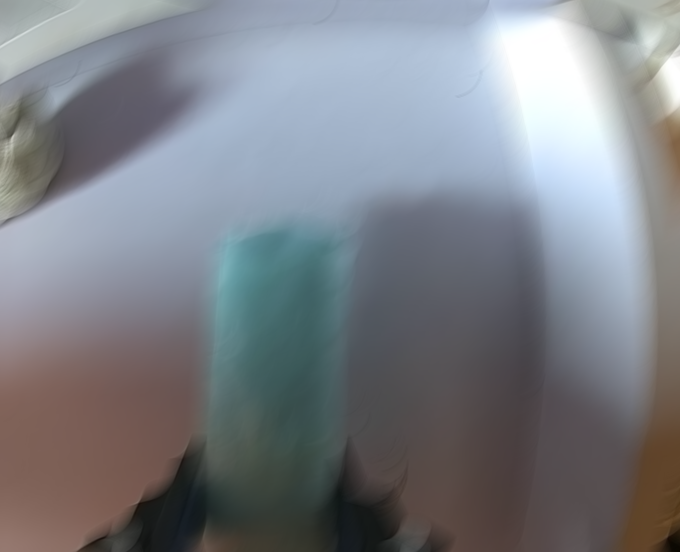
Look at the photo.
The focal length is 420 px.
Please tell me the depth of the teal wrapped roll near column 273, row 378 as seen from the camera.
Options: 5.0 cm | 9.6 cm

9.6 cm

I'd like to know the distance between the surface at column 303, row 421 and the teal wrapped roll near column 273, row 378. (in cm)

1.3 cm.

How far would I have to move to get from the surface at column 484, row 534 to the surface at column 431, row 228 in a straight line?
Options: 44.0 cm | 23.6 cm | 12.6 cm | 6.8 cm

12.6 cm

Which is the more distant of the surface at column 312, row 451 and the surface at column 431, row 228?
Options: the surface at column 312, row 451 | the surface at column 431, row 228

the surface at column 431, row 228

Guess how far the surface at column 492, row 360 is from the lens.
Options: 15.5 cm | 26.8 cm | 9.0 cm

15.5 cm

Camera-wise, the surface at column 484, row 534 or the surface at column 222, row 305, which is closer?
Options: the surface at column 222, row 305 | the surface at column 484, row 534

the surface at column 222, row 305

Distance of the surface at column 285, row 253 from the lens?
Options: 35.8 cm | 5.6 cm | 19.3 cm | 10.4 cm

10.4 cm

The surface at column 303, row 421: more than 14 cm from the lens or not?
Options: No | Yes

No

